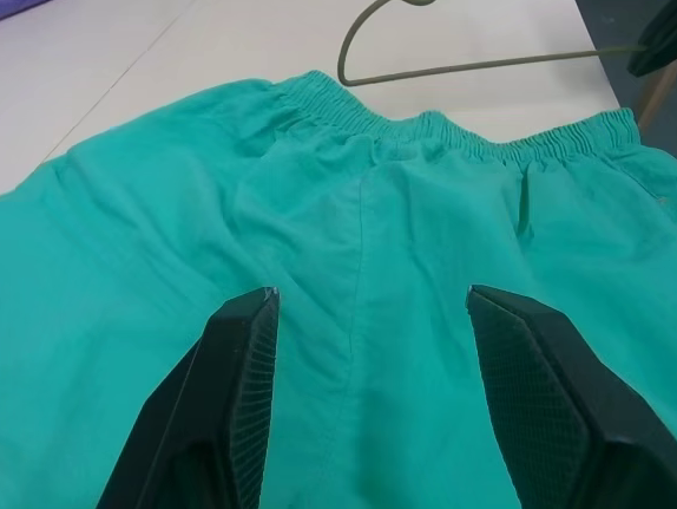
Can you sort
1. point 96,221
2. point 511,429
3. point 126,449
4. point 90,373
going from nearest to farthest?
1. point 126,449
2. point 511,429
3. point 90,373
4. point 96,221

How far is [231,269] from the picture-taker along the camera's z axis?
0.674 ft

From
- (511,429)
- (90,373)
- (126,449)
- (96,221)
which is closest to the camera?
(126,449)

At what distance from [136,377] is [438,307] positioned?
0.407ft

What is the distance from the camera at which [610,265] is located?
0.209 meters

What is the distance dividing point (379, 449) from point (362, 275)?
0.071m

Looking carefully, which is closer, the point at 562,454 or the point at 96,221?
the point at 562,454

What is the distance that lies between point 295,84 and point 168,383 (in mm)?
255

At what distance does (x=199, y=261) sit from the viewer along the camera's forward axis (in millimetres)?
211

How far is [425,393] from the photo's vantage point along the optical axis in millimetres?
173

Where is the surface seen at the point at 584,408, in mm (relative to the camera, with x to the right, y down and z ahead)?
(33, 21, 62)

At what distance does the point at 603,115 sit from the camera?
26.2 centimetres

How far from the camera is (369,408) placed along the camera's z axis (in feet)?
0.556

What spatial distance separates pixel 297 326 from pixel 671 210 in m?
0.200

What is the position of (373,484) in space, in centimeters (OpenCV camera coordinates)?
(1.2, 7.7, 15.4)

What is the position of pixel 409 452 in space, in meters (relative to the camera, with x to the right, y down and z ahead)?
(0.025, 0.069, 0.160)

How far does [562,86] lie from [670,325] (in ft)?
0.738

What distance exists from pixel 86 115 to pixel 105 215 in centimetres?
14.9

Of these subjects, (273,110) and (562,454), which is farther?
(273,110)

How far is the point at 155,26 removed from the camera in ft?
1.436

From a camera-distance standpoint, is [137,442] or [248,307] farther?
[248,307]

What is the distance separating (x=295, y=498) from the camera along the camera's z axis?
0.495 ft

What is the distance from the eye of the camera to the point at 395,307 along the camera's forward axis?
0.633 ft
